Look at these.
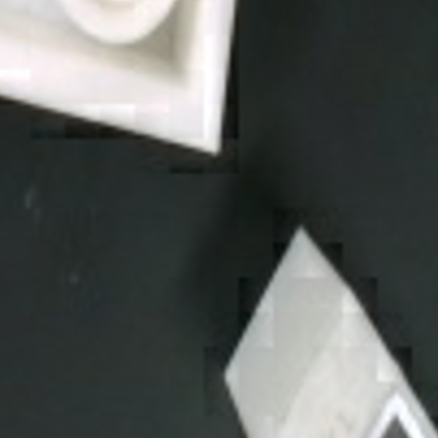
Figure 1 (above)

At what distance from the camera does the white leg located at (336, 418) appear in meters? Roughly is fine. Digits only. 0.16
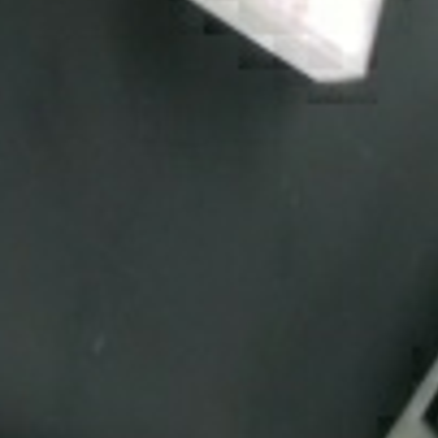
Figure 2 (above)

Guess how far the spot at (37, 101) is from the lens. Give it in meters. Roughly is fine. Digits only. 0.14
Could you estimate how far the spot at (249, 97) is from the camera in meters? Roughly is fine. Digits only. 0.15
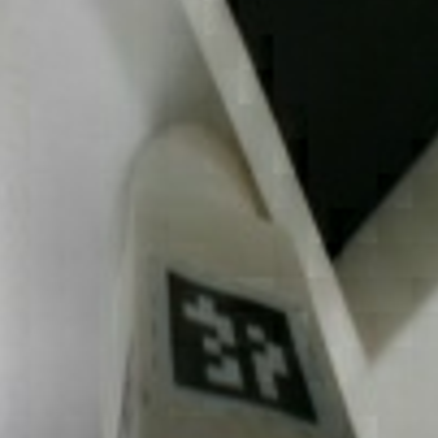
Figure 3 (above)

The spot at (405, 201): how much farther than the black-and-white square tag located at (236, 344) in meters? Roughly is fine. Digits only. 0.06
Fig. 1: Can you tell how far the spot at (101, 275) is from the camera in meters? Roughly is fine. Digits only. 0.17
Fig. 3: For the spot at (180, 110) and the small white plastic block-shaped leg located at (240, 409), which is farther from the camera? spot at (180, 110)
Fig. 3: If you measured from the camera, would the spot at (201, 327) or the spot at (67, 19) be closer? spot at (201, 327)
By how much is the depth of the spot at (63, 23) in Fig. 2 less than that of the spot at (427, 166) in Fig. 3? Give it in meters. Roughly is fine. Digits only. 0.02
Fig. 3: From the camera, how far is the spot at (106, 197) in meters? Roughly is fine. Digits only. 0.16
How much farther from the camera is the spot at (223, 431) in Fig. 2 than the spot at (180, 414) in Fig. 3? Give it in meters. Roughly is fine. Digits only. 0.06
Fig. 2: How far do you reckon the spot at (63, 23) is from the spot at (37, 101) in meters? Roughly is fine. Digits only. 0.01
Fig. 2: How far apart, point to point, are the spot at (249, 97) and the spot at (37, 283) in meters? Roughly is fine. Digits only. 0.05
